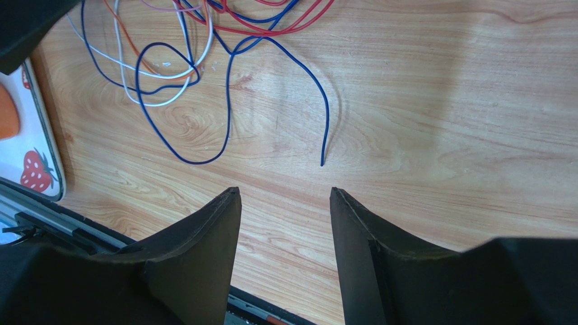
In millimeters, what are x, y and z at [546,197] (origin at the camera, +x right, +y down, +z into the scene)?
(137, 19, 151)

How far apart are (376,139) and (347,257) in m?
0.10

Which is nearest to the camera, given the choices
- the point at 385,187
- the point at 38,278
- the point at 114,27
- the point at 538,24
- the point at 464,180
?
the point at 38,278

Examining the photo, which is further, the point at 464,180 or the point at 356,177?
the point at 356,177

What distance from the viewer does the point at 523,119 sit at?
14.5cm

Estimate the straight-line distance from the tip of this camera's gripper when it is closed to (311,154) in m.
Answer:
0.06

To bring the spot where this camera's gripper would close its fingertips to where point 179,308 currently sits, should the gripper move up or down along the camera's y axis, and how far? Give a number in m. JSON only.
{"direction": "down", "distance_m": 0.018}

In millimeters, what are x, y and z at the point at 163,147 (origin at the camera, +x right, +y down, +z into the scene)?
(-115, -13, 273)

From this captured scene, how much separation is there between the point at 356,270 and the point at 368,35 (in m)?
0.13

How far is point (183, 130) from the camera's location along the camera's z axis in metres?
0.25

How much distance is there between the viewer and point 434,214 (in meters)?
0.18

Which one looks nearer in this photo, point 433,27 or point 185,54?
point 433,27

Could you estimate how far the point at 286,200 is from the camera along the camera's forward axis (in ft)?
0.75

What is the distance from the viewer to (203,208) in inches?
4.54

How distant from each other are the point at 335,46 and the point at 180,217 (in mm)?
224

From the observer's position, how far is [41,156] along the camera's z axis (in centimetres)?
38.2

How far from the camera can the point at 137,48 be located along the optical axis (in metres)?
0.25

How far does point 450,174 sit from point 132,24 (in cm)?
26.4

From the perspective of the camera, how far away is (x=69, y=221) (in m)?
0.43

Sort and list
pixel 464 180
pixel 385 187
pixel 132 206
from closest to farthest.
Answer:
pixel 464 180, pixel 385 187, pixel 132 206

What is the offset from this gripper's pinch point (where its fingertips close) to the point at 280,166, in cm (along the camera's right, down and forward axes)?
(-0.3, -1.3, 7.1)

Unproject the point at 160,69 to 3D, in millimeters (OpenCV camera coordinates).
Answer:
(-105, -77, 242)

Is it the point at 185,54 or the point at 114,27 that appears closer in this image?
the point at 185,54

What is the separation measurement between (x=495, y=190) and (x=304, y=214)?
124mm

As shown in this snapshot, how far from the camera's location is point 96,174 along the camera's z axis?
13.46 inches

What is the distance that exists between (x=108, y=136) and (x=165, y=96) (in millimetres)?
106

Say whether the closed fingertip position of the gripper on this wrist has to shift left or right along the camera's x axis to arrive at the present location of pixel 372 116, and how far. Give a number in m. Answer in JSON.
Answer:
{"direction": "right", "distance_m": 0.054}
